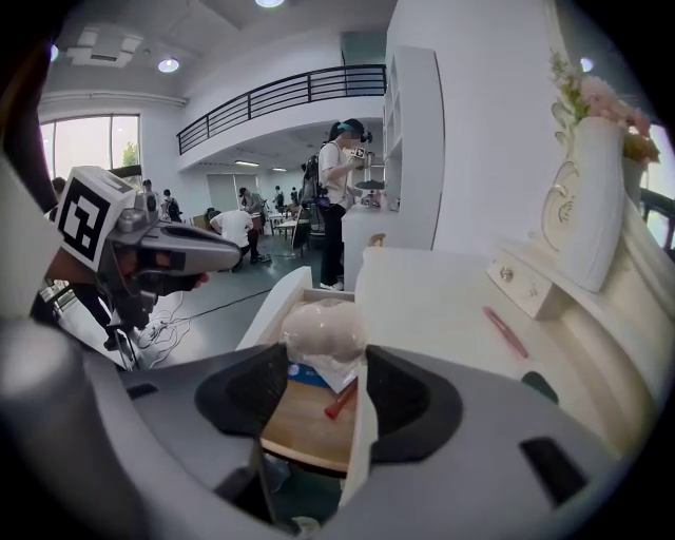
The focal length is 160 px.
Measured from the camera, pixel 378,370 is 3.0 in away.
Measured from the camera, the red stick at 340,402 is 8.3 in away.
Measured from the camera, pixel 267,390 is 2.7 in away.
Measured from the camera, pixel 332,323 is 3.6 in away.
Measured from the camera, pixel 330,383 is 9.1 in away.
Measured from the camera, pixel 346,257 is 43.8 in away.
